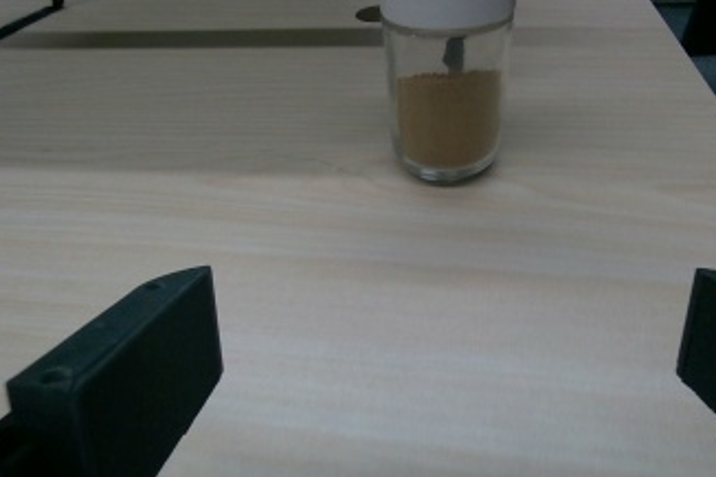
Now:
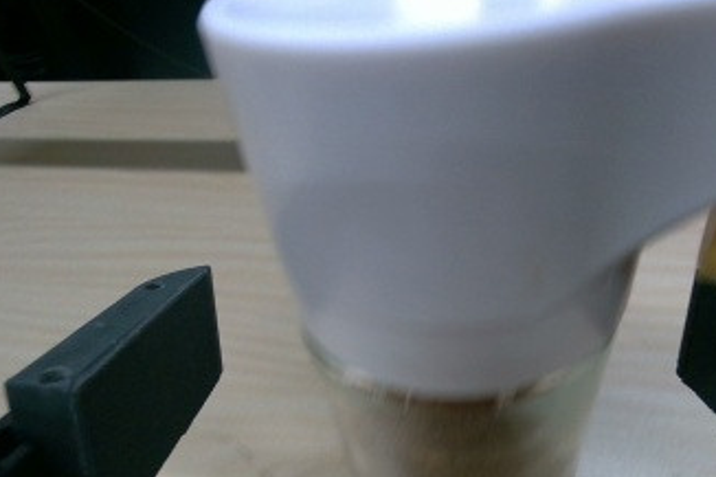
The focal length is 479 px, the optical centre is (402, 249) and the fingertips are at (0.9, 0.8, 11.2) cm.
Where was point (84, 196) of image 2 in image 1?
[161, 64]
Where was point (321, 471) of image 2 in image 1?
[377, 164]
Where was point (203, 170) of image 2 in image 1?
[244, 46]
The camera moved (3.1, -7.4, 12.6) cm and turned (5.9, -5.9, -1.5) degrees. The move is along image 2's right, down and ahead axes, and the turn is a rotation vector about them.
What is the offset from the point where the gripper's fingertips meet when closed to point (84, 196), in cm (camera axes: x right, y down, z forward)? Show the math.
In image 1: (161, 64)
Lens distortion: small
Corrected for the turn = (161, 64) rotated by (-5.9, 5.9, 1.5) degrees = (231, 120)
Parallax in x = 231 - 84 = 147 px
Pixels from centre = 231 - 402 = -171 px
Depth = (focal length * move right - pixels from centre * move ahead) / parallax = (479 * 3.1 - (-171) * 12.6) / 147 = (1484.9 - (-2154.6)) / 147 = 3639.5 / 147 = 24.8 cm
Right of the camera ~ -16.7 cm
Down from the camera ~ -2.8 cm
Offset = (right, down, depth) - fingertips = (-16.7, -2.8, 24.8) - (0.9, 0.8, 11.2) = (-17.6, -3.6, 13.6) cm
Between the fingers? no
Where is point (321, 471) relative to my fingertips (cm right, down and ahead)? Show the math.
In image 1: (377, 164)
Lens distortion: small
Corrected for the turn = (377, 164) rotated by (-5.9, 5.9, 1.5) degrees = (428, 214)
Parallax in y = 214 - 471 = -257 px
Pixels from centre = 214 - 249 = -35 px
Depth = (focal length * move down - pixels from centre * move ahead) / parallax = (479 * (-7.4) - (-35) * 12.6) / (-257) = (-3544.6 - (-441)) / (-257) = -3103.6 / (-257) = 12.1 cm
Right of the camera = (x - centre x) * depth / focal length = (321 - 402) * 12.1 / 479 = -2.0 cm
Down from the camera = (y - centre y) * depth / focal length = (471 - 249) * 12.1 / 479 = 5.6 cm
Offset = (right, down, depth) - fingertips = (-2.0, 5.6, 12.1) - (0.9, 0.8, 11.2) = (-2.9, 4.8, 0.9) cm
Between the fingers? no
